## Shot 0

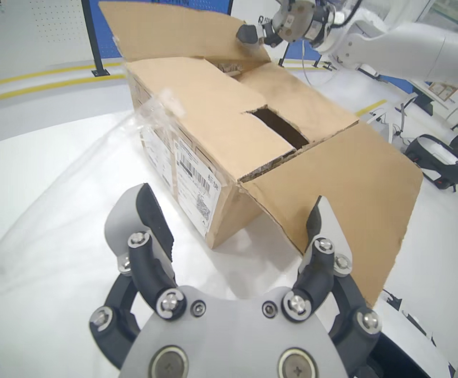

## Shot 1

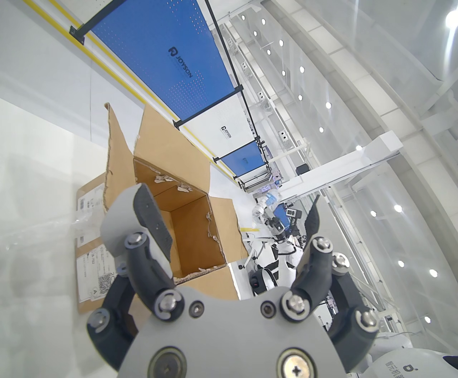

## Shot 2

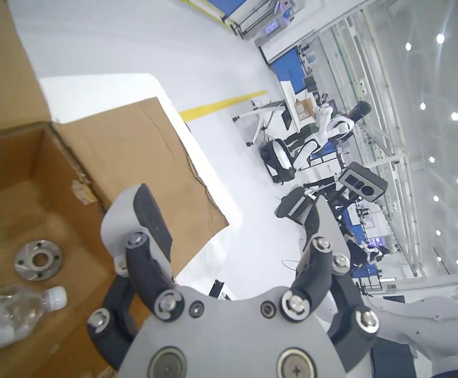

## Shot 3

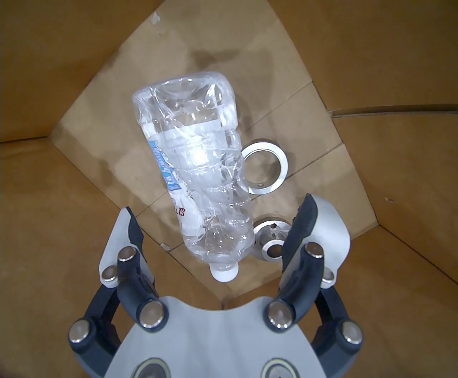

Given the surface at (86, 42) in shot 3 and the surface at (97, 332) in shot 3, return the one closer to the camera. the surface at (97, 332) in shot 3
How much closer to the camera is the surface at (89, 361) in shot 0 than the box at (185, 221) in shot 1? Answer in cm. 39.9 cm
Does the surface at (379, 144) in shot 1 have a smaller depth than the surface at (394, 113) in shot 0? no
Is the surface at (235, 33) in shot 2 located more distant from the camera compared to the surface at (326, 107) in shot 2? yes
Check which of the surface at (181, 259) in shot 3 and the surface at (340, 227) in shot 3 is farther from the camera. the surface at (181, 259) in shot 3
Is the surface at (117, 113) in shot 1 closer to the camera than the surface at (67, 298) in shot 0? no
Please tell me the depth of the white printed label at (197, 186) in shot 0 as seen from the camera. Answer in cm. ~19.6 cm
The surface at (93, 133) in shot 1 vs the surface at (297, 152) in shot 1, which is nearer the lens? the surface at (93, 133) in shot 1
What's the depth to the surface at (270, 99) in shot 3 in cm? ~15.4 cm
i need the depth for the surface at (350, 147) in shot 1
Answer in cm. ~676.0 cm
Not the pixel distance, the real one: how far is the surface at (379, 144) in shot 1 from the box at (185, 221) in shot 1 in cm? ~712.3 cm
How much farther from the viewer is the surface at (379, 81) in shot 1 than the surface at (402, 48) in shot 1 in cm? ~112.7 cm
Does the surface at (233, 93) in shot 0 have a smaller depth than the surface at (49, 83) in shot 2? yes
